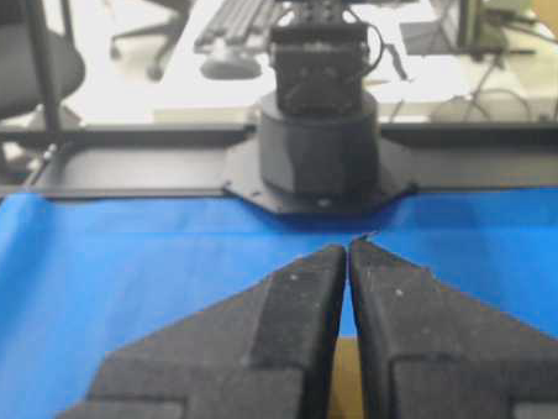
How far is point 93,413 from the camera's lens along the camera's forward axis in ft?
0.270

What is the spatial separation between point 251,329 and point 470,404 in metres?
0.031

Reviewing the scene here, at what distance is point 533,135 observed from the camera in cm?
72.3

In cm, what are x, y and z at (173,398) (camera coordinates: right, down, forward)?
(-1.1, 2.0, 8.3)

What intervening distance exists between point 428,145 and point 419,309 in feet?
2.077

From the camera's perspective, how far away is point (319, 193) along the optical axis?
625 mm

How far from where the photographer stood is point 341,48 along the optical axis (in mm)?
580

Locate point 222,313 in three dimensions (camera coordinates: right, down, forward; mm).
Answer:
(-8, 14, 110)

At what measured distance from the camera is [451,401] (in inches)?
3.43

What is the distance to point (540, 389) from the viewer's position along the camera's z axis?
0.083 metres

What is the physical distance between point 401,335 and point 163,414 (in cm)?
3.5

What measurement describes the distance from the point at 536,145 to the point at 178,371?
681mm

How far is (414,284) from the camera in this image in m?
0.122

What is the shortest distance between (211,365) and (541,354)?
0.039m

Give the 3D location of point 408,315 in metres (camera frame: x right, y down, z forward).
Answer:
(0.018, 0.015, 0.109)

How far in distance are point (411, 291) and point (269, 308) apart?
0.023 m

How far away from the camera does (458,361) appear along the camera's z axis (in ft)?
0.303

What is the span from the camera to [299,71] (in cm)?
59.1
